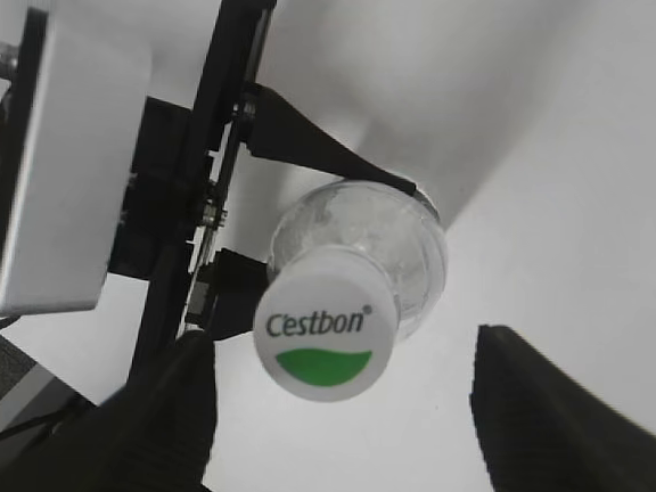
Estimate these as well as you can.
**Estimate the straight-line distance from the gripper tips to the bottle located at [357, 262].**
About 1.0 inches.

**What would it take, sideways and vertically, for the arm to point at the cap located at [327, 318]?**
Left by 0.2 inches, then up by 0.4 inches.

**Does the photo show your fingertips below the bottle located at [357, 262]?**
Yes.

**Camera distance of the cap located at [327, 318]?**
About 4.8 inches.

